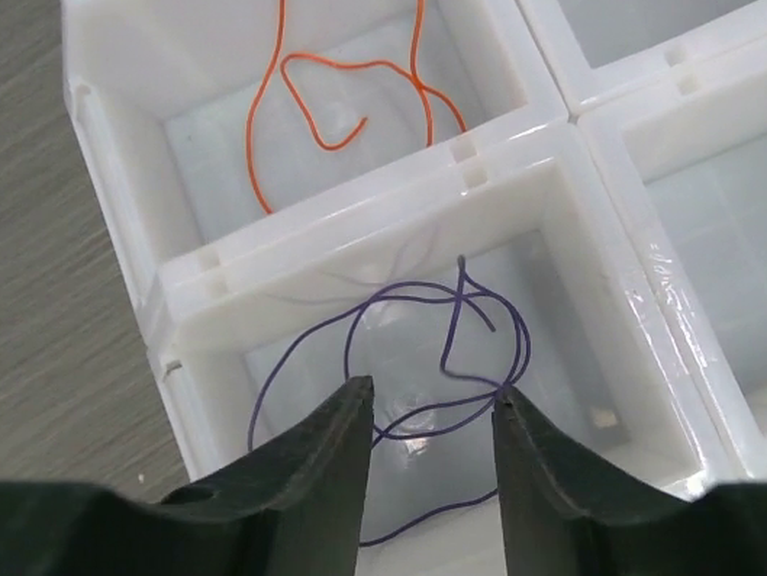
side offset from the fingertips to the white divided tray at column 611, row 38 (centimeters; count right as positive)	+7.8
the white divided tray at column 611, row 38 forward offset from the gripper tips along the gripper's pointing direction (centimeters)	18.0
